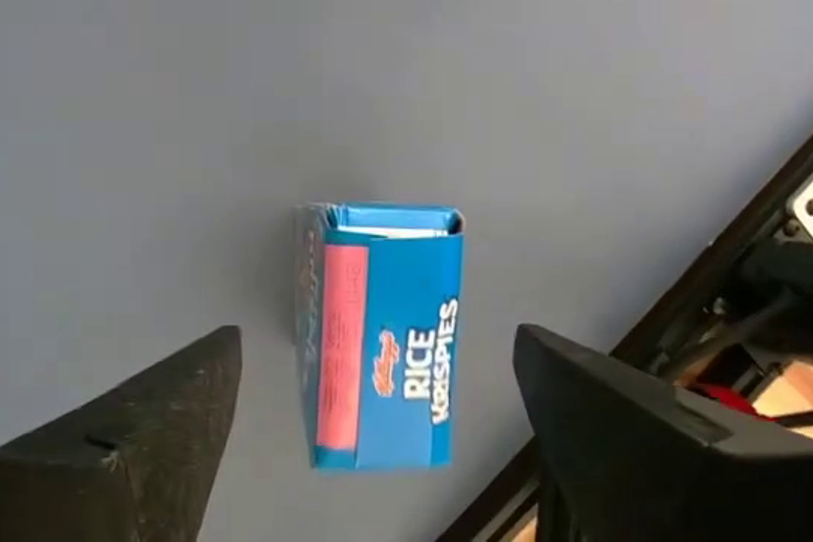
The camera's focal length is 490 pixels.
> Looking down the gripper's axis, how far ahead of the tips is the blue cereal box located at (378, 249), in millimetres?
28 millimetres.
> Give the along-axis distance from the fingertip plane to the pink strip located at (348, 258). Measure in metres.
0.028 metres.
